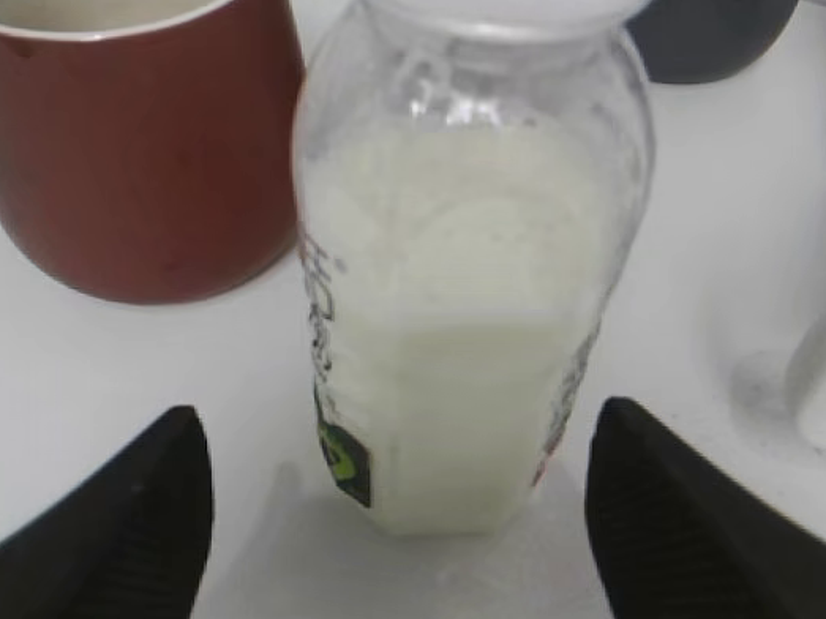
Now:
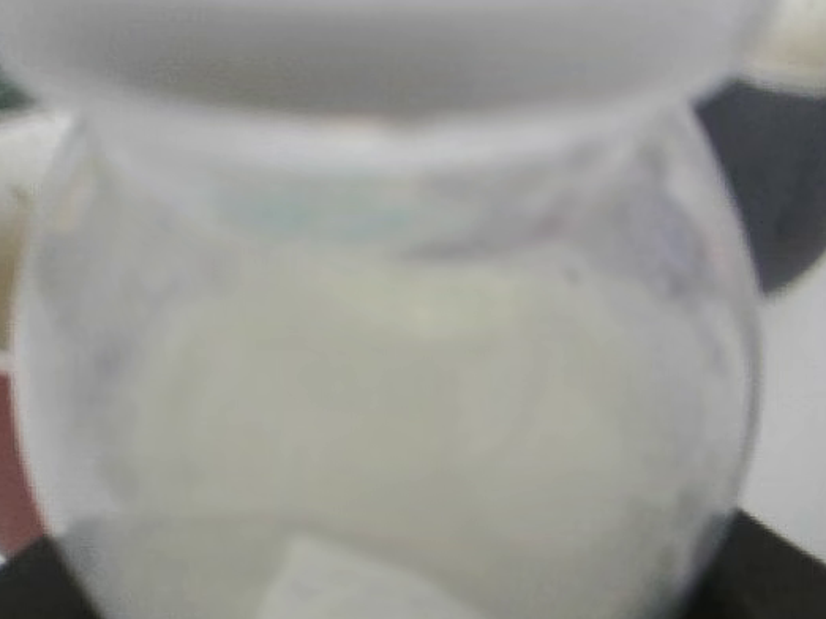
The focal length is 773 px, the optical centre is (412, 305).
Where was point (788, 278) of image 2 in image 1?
[746, 47]
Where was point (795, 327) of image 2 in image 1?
[753, 96]
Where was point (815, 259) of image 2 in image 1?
[770, 27]
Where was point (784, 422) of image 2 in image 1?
[743, 168]
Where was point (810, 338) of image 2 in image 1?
[768, 103]
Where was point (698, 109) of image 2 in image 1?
out of view
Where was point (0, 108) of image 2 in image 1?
out of view
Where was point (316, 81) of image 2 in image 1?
out of view
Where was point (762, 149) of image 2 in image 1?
out of view
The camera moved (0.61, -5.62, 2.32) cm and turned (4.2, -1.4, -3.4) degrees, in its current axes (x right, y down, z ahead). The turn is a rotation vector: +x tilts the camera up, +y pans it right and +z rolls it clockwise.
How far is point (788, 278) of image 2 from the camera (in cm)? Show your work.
In image 1: (746, 47)
Lens distortion: small
With the camera's turn undone = (746, 47) rotated by (-4.2, 1.4, 3.4) degrees = (774, 127)
Disparity in y = 127 - 278 = -151 px
Pixels from centre = 127 - 305 = -178 px
Depth = (focal length * move down - pixels from centre * move ahead) / disparity = (773 * (-5.62) - (-178) * 2.32) / (-151) = (-4344.26 - (-412.96)) / (-151) = -3931.3 / (-151) = 26.0 cm
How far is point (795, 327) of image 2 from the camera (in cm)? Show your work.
In image 1: (753, 96)
Lens distortion: small
With the camera's turn undone = (753, 96) rotated by (-4.2, 1.4, 3.4) degrees = (780, 175)
Disparity in y = 175 - 327 = -152 px
Pixels from centre = 175 - 305 = -130 px
Depth = (focal length * move down - pixels from centre * move ahead) / disparity = (773 * (-5.62) - (-130) * 2.32) / (-152) = (-4344.26 - (-301.6)) / (-152) = -4042.66 / (-152) = 26.6 cm
